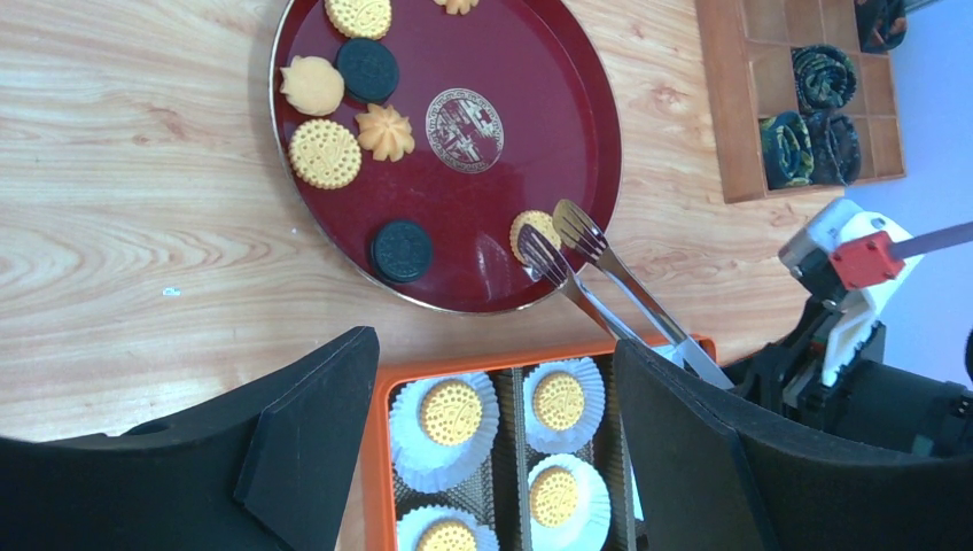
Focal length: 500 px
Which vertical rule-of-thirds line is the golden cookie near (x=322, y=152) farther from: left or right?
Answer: right
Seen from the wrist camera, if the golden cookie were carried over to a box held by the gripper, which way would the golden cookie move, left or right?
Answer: right
